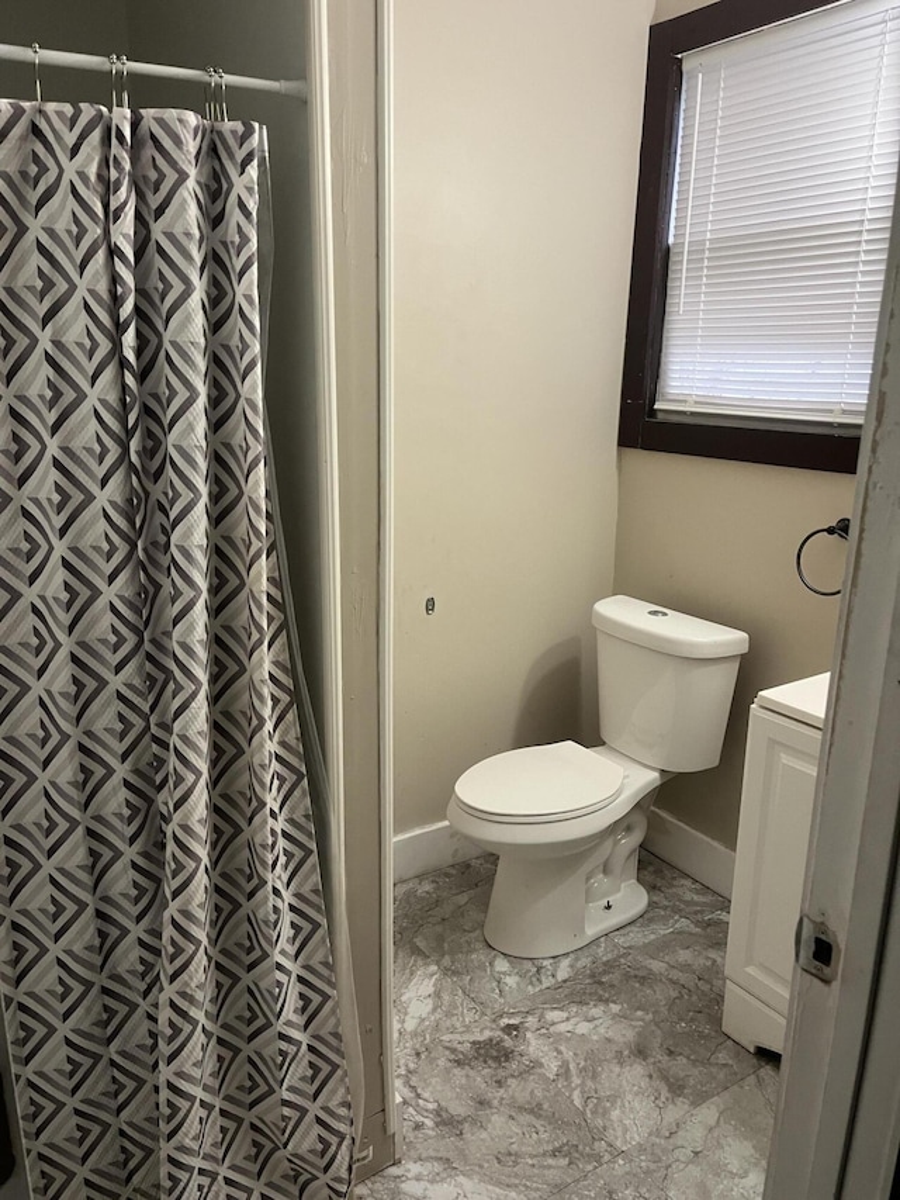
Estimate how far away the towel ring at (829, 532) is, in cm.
218.0
